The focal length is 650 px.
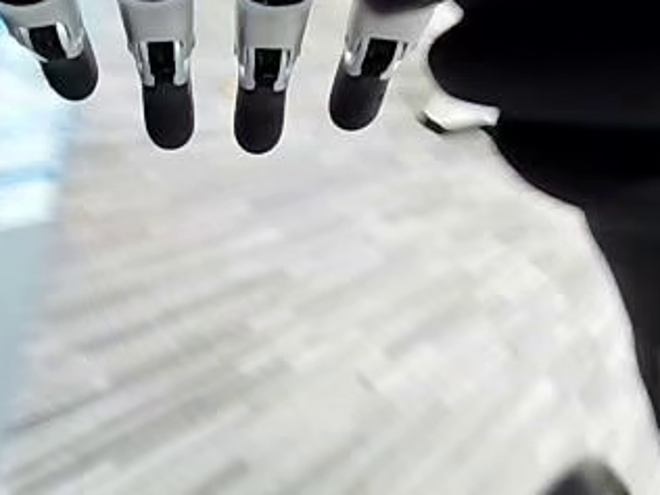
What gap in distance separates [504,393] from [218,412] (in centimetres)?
61.8

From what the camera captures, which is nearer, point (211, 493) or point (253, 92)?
point (253, 92)

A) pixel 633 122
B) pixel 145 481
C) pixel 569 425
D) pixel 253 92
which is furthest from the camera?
pixel 569 425

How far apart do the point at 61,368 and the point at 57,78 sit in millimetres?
822

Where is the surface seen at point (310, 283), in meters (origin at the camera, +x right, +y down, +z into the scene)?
(-0.041, 0.073, 1.341)

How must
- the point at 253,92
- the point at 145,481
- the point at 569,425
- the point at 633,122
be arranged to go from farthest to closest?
the point at 569,425, the point at 145,481, the point at 253,92, the point at 633,122

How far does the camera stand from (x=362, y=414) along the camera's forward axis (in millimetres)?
1106

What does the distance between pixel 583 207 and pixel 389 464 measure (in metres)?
1.014

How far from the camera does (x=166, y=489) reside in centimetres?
82.9

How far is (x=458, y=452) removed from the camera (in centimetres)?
114.1

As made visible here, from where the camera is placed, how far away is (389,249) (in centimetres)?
159.2

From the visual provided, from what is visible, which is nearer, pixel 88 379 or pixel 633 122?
pixel 633 122

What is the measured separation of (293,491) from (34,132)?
705mm

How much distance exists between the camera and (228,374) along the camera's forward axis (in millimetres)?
1032

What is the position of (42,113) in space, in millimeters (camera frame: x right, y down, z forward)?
(-166, -78, 359)

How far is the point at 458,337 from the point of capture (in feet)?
4.678

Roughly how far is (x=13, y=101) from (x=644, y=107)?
13.38 inches

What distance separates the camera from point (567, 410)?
1.378 meters

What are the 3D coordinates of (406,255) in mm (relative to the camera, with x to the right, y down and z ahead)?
(179, 20, 1610)

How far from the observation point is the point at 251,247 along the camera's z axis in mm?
1340

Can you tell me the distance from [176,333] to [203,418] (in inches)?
6.54

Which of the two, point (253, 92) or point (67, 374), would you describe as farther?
point (67, 374)

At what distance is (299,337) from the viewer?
1.185m
